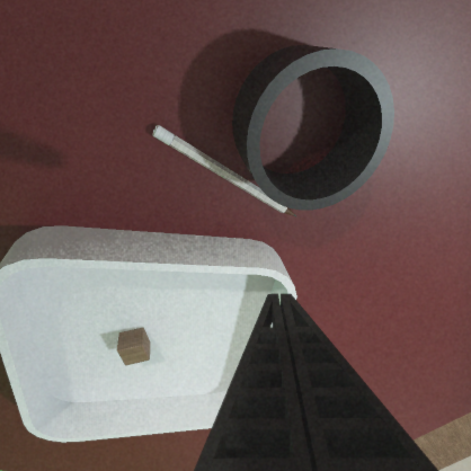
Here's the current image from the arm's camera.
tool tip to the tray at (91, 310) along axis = 13 centimetres
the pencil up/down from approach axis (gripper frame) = 4 centimetres up
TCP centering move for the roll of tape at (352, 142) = 6 centimetres to the right, 6 centimetres up
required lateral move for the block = Left
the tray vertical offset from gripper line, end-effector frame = 8 centimetres down
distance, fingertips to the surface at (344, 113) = 17 centimetres
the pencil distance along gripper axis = 12 centimetres
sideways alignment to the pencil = 4 centimetres to the left
